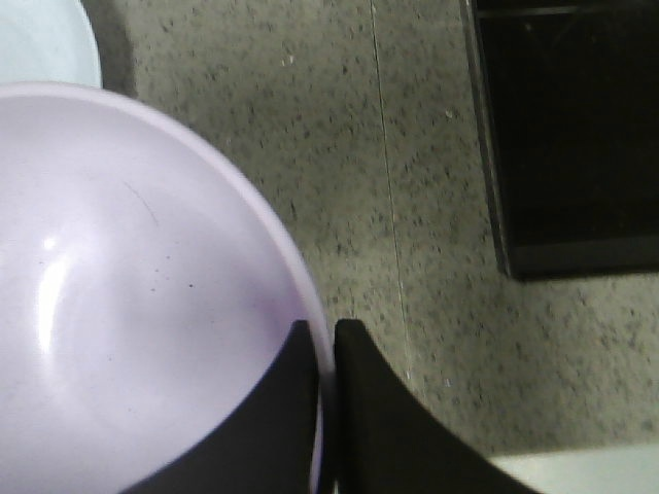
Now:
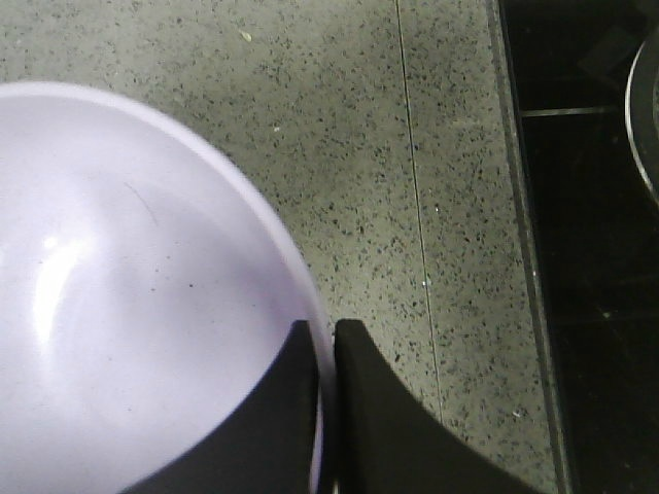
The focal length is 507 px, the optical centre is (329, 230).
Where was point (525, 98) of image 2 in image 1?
out of view
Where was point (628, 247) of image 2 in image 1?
out of view
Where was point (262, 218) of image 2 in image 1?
moved
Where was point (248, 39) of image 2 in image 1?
out of view
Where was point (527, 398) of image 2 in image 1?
[458, 95]
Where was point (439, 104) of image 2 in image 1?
out of view
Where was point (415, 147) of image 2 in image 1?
out of view
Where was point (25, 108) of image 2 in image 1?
moved
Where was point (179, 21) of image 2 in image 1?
out of view
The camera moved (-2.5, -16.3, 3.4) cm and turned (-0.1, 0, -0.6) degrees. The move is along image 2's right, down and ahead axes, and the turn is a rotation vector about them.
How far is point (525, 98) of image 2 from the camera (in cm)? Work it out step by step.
Same point in image 1: out of view, so can't triangulate
Depth ≈ 29.3 cm
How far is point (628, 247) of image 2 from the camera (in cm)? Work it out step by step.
Same point in image 1: out of view, so can't triangulate
Depth ≈ 27.2 cm
